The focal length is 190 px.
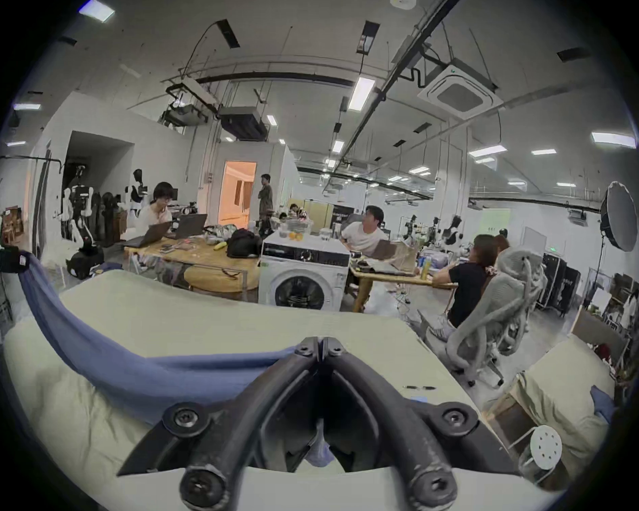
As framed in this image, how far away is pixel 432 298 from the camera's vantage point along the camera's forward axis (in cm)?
299.9

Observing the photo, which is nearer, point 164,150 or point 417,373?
point 417,373

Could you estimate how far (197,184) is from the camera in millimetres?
4816

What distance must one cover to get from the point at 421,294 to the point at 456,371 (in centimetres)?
257.0

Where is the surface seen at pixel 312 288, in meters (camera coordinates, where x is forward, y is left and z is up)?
(1.322, 0.046, -0.228)

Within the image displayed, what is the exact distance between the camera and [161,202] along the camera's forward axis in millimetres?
1390

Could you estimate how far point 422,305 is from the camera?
2.619m

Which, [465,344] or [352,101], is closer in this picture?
[465,344]

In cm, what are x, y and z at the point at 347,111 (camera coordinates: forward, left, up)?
(588.0, -106.8, 542.3)

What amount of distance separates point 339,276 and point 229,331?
0.787m

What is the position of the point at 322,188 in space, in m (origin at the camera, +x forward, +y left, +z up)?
(7.751, -0.122, 2.824)

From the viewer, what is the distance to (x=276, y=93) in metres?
4.940

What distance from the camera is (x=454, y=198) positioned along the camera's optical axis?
511.6cm

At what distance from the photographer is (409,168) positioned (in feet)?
23.703

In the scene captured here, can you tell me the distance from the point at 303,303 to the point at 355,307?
1.263 ft

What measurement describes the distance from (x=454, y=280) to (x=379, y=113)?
704.8 cm

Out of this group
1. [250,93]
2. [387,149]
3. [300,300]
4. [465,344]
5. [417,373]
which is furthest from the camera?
[387,149]

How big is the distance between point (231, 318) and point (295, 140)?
27.282ft

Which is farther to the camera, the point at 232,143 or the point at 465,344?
the point at 232,143

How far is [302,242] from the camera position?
4.335 feet

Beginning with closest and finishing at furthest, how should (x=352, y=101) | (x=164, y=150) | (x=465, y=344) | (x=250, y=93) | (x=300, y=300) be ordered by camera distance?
1. (x=465, y=344)
2. (x=300, y=300)
3. (x=352, y=101)
4. (x=164, y=150)
5. (x=250, y=93)

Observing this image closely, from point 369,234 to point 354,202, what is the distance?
249.41 inches

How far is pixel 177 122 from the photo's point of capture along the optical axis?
368.5 cm
